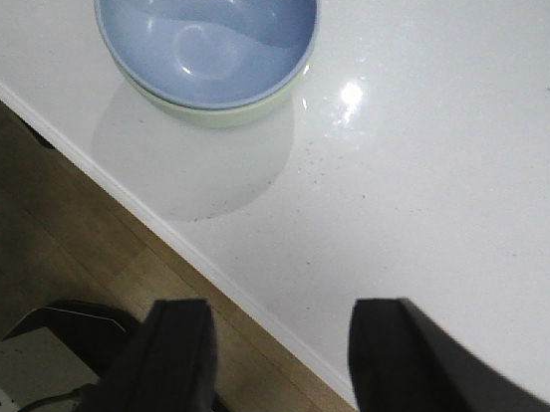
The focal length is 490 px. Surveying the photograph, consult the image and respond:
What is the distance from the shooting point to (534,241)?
330 millimetres

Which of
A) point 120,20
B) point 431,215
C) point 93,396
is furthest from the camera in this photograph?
point 431,215

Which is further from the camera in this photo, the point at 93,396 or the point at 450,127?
the point at 450,127

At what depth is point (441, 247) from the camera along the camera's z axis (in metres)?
0.33

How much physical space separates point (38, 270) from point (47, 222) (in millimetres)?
126

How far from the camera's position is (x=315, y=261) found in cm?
32.4

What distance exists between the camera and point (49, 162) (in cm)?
134.1

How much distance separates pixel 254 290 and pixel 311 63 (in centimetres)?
17.7

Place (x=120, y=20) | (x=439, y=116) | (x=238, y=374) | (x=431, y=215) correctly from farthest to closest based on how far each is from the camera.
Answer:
1. (x=238, y=374)
2. (x=439, y=116)
3. (x=431, y=215)
4. (x=120, y=20)

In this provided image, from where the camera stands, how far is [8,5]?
38.3 centimetres

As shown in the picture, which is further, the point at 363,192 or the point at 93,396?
the point at 363,192

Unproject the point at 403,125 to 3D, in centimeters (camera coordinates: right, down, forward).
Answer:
(9.3, -5.8, 35.6)

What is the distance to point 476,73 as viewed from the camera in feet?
1.22

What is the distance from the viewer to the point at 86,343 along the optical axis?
103.4 cm

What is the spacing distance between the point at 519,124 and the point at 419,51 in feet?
0.30

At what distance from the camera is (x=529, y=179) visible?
1.130ft

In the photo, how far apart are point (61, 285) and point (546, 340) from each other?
117.5cm

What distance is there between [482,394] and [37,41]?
15.62 inches

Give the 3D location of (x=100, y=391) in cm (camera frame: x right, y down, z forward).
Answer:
(-2.8, 3.0, 7.9)

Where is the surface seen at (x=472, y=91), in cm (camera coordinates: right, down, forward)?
(14.6, -8.5, 36.7)

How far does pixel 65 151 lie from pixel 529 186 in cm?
32.5

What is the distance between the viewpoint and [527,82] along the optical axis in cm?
37.0

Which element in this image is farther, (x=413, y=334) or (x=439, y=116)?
(x=439, y=116)
